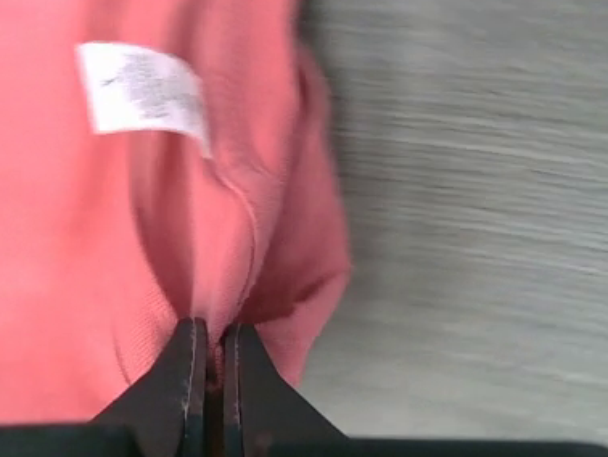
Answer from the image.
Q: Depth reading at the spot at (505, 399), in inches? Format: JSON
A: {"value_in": 7.5}
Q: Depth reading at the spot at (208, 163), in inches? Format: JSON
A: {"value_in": 6.3}
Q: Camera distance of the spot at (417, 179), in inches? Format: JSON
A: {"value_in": 7.5}
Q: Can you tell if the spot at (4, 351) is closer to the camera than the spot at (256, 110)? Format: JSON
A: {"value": false}
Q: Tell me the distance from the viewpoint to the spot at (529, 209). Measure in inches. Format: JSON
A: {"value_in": 7.2}
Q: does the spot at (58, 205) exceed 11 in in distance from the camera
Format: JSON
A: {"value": false}
